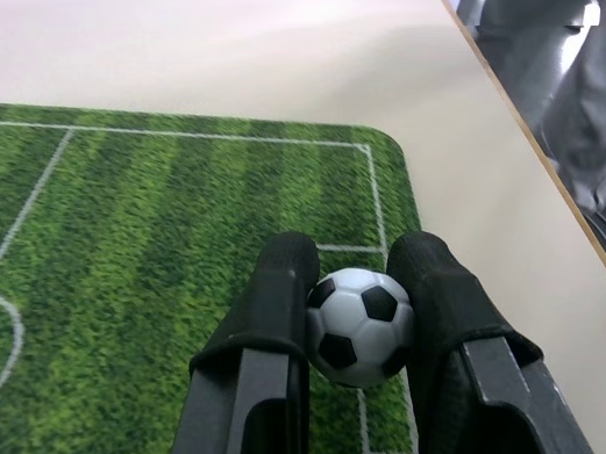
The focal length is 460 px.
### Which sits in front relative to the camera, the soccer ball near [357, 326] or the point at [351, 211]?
soccer ball near [357, 326]

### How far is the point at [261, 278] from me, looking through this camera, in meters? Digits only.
0.077

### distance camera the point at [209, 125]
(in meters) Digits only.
0.176

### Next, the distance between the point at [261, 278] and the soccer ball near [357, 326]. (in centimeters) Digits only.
1.8

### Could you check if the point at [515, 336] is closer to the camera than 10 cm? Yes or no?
yes

